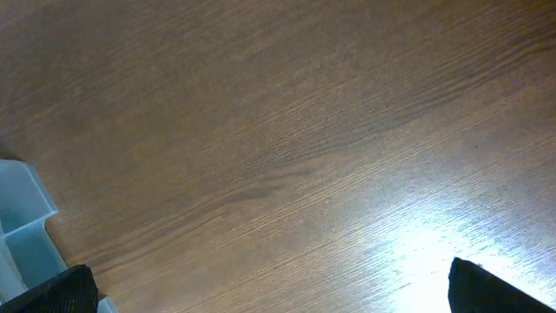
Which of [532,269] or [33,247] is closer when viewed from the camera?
[33,247]

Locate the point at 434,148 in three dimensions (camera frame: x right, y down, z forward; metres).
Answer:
(0.160, -0.008, 0.360)

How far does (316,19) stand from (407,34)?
0.306 ft

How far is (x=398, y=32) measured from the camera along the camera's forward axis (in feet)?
1.163

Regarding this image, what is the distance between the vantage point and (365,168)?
356 mm

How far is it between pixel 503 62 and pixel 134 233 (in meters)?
0.420

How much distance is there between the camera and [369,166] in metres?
0.356

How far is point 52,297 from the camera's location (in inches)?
2.88

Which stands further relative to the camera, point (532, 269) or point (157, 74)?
point (532, 269)

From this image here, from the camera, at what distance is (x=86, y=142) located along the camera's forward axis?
0.339 meters

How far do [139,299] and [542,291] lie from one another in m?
0.423

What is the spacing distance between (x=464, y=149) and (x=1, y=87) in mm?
482

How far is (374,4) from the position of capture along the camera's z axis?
352mm

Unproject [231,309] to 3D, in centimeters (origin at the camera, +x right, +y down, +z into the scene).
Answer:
(-4.9, 16.0, 35.2)

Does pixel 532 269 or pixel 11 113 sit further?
pixel 532 269

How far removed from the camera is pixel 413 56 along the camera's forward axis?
0.356 metres

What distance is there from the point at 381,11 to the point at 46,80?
0.349 m

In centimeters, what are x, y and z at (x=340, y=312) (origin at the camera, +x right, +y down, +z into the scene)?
(6.5, 16.4, 35.9)

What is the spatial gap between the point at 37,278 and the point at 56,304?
0.332 metres

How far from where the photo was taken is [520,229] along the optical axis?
14.46 inches

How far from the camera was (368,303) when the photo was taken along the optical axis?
36.0 cm
